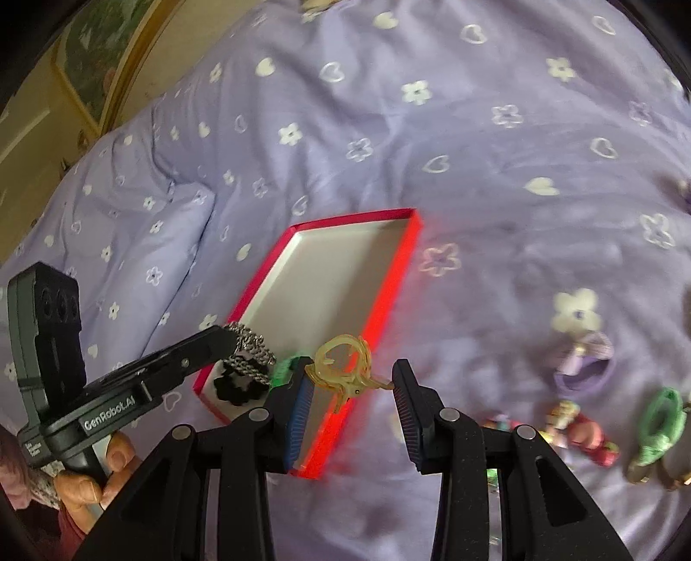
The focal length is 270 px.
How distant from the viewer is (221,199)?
0.612m

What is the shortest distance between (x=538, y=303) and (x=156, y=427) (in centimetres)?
51.9

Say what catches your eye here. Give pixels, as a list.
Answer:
- yellow hair clip (345,367)
- colourful bead bracelet (582,431)
- purple scrunchie (582,362)
- green hair tie (660,427)

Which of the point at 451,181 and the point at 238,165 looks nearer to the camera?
the point at 451,181

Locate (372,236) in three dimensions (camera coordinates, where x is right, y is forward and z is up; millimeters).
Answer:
(27, 331, 75)

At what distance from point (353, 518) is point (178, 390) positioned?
0.341 m

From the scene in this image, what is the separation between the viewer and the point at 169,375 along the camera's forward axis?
0.114 metres

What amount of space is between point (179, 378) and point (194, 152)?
0.681 metres

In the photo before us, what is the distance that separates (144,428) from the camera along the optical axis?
31.2 centimetres

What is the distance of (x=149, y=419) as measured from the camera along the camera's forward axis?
322 mm

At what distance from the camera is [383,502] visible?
13.6 cm

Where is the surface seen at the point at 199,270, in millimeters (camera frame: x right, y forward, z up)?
(-365, 563, 61)

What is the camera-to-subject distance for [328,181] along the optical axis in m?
0.415

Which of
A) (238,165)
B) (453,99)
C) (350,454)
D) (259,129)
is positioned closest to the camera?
(350,454)

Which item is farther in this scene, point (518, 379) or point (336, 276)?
point (336, 276)

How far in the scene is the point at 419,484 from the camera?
0.135 metres

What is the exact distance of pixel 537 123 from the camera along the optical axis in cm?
24.3

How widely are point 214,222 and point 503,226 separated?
2.165ft
